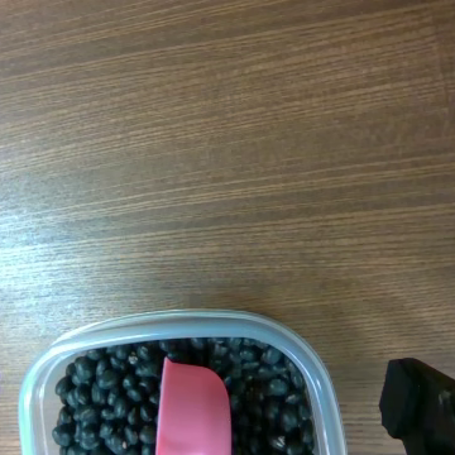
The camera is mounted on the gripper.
(1) Say whether the bowl near (x=157, y=326) is less than 40 millimeters from the pincer tips. (yes/no)
Solution: No.
(2) Determine, in the wrist camera frame, whether the TCP must shift up or down to point straight at the pink scoop.
Solution: Down from the camera's view.
(3) How far ahead of the fingertips is the pink scoop, measured along the gripper's pointing direction? (Unit: millimetres)
Solution: The pink scoop is 60 millimeters ahead.
